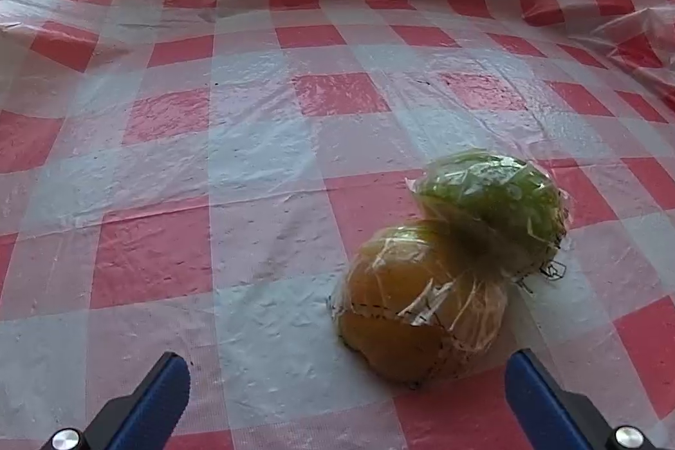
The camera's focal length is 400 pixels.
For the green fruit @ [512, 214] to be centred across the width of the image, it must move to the left.
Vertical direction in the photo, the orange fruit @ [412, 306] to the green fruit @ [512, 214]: up.
